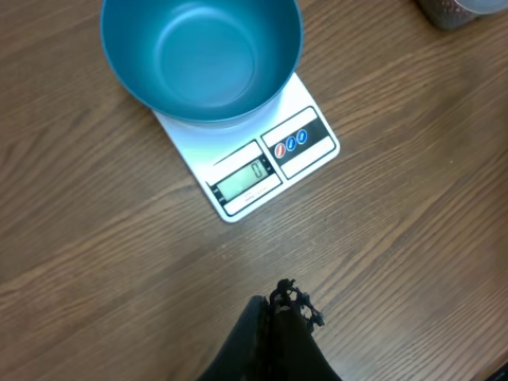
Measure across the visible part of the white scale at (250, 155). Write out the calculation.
True size ≈ 15.0 cm
Opposite edges: (191, 170), (309, 95)
Apparent size = sqrt((309 - 191)^2 + (170 - 95)^2) = 140 px
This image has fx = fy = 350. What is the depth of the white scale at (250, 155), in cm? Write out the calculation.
Distance = focal length * true size / apparent size = 350 * 15.0 / 140 = 37.5 cm
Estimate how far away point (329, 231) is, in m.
0.384
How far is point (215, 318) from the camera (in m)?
0.357
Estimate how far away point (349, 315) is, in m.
0.377
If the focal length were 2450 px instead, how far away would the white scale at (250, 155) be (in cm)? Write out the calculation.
Distance = focal length * true size / apparent size = 2450 * 15.0 / 140 = 262.5 cm
